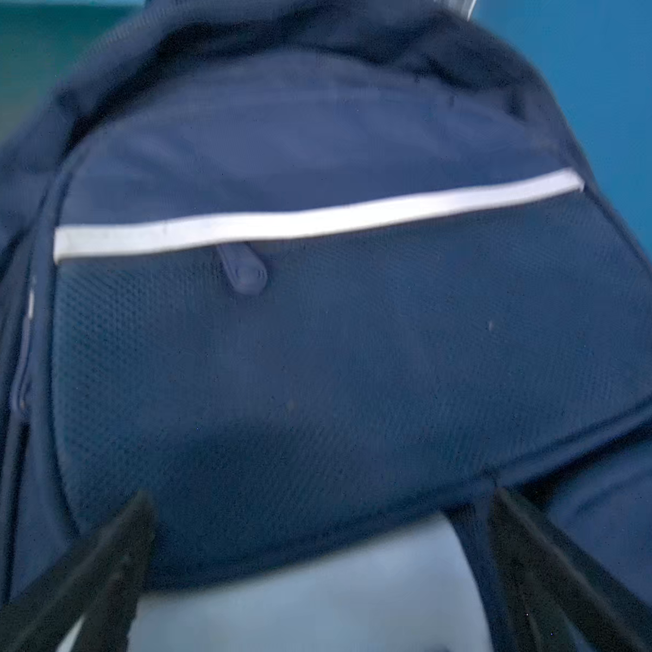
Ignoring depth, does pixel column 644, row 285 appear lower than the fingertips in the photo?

no

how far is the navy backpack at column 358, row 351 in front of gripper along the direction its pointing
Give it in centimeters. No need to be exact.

4

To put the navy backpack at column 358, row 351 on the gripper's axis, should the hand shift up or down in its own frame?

up

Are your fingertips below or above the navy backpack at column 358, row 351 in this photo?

below

